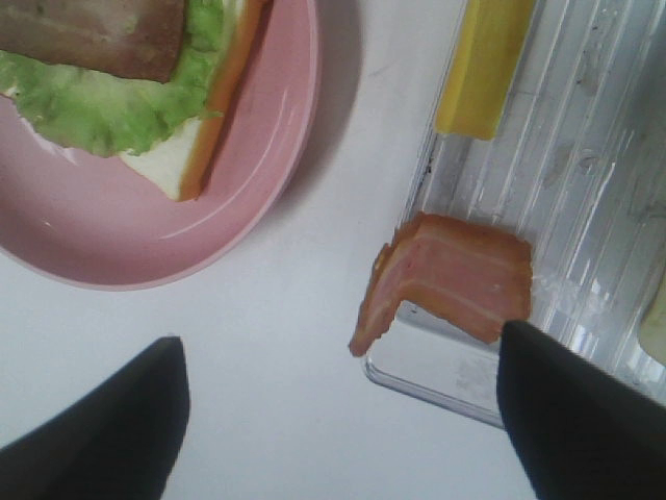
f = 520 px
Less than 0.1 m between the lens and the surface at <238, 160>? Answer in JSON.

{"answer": false}

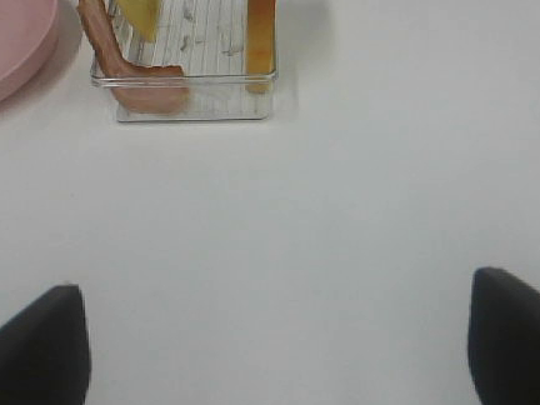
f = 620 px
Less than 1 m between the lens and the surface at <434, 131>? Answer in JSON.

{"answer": true}

